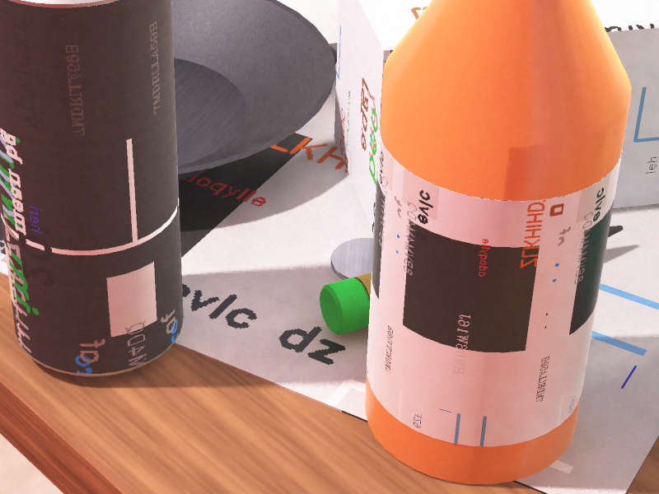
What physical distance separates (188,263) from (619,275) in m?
0.147

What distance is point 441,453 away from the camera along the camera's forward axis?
43.2 centimetres

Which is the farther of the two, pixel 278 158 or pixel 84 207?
pixel 278 158

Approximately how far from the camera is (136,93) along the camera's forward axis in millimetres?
413

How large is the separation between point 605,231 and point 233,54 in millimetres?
251

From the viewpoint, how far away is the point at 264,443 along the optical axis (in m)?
0.449

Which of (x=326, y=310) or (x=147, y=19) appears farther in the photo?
(x=326, y=310)

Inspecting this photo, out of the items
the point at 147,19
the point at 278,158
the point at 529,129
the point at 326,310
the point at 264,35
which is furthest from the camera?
the point at 264,35

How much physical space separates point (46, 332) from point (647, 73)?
21.9 cm

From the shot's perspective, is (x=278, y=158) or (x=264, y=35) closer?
(x=278, y=158)

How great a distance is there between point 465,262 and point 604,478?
0.091 meters

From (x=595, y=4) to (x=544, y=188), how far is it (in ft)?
0.528

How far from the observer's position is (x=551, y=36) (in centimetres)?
36.7

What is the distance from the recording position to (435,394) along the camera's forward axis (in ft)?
1.380

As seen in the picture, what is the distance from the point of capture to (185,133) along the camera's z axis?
576 millimetres

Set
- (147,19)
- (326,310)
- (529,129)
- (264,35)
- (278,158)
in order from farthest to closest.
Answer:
(264,35) > (278,158) > (326,310) > (147,19) > (529,129)

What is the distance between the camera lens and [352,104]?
544 millimetres

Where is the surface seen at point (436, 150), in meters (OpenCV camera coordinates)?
(0.027, -0.024, 0.377)

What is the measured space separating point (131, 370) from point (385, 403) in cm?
8.2

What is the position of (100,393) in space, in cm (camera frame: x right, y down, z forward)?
(-7.0, 4.5, 46.5)

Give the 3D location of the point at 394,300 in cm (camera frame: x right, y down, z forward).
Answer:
(1.8, 1.5, 41.5)

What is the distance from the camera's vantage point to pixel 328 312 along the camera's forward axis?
48.7 cm

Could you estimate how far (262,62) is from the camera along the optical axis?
1.996 feet
